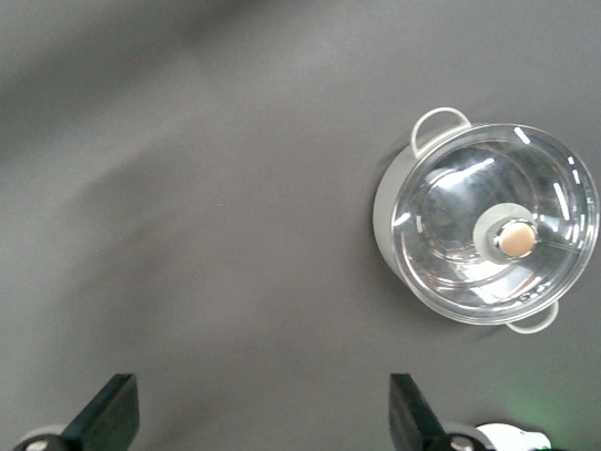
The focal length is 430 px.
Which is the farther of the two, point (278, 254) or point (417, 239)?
point (278, 254)

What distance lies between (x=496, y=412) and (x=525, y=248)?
38.7cm

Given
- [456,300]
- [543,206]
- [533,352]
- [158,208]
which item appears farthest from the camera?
[533,352]

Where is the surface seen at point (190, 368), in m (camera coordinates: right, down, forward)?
(-0.179, 0.231, 0.680)

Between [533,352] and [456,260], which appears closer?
[456,260]

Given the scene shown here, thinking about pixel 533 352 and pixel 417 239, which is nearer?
pixel 417 239

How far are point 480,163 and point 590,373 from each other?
15.78 inches

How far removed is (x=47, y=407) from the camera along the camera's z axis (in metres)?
0.691

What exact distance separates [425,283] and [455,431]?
0.316 metres

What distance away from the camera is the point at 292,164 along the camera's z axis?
62.3cm

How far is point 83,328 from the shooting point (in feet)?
2.189

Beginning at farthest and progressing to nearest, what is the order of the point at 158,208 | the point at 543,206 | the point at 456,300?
the point at 158,208
the point at 543,206
the point at 456,300

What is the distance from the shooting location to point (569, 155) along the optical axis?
0.498 metres

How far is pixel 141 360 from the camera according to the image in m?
0.677

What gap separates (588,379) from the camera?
687 millimetres

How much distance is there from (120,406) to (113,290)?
0.574m

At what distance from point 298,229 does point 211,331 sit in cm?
21.5

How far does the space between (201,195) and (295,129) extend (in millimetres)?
168

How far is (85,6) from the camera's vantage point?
583 millimetres

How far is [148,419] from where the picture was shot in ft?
2.283

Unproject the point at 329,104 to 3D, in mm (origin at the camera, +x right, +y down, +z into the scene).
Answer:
(41, -169, 609)

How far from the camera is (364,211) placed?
2.087 ft

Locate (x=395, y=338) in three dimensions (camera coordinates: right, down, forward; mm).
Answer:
(148, 177, 672)
